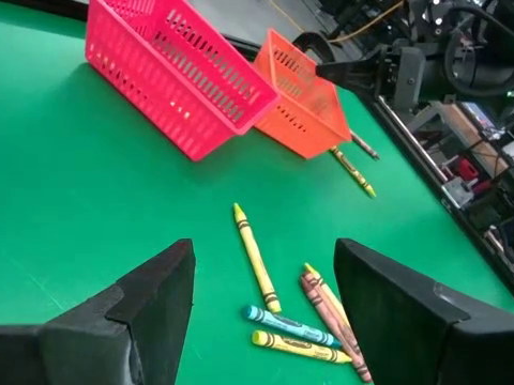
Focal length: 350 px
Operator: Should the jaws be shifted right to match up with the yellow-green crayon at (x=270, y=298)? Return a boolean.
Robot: True
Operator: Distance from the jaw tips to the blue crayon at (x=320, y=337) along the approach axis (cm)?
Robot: 10.2 cm
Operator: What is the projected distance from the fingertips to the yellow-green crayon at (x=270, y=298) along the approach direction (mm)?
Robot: 105 mm
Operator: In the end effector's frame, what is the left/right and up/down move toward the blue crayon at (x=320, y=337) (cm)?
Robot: Right by 5.3 cm, down by 12.5 cm
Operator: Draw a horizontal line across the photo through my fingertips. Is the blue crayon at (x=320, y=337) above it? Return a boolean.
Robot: False
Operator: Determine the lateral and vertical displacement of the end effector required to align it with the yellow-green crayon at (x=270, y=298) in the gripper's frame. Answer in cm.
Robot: Right by 1.6 cm, down by 9.5 cm
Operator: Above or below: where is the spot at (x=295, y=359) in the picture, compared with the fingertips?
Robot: Below
